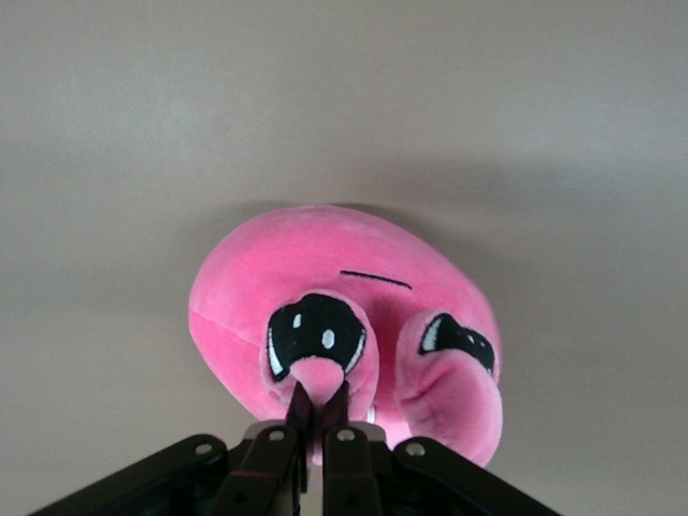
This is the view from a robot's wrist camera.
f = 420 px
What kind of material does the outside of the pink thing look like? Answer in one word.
Plush
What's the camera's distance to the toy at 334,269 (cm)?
19.8
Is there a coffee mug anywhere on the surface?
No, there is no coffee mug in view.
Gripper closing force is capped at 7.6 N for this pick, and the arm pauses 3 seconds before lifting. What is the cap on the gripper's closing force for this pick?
7.6 N
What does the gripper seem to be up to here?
Gripping a soft pink object
